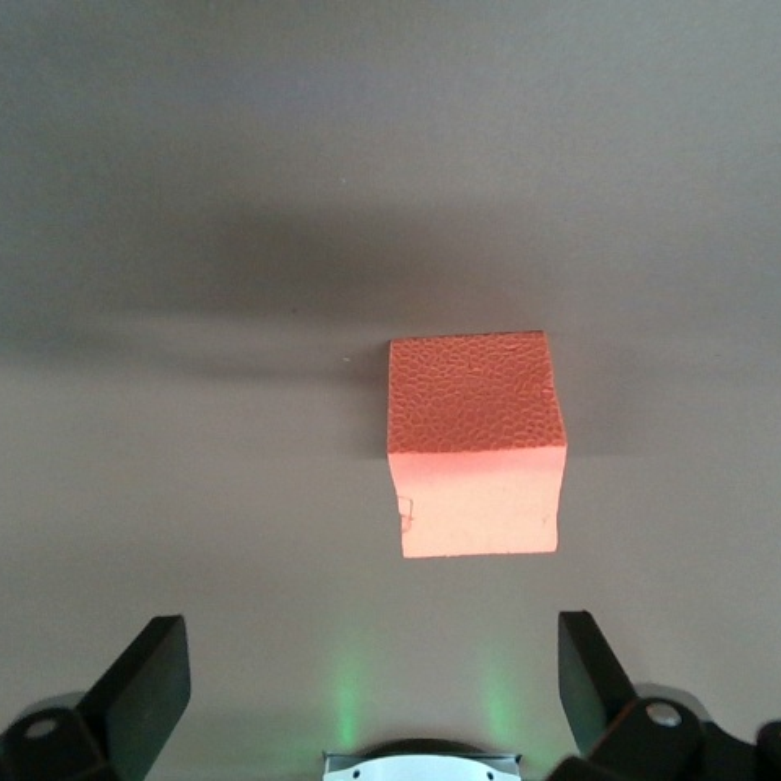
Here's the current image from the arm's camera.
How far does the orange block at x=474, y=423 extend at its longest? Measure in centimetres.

8.2 centimetres

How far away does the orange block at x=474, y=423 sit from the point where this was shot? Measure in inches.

8.3 inches

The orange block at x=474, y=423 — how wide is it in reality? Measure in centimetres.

5.7 centimetres

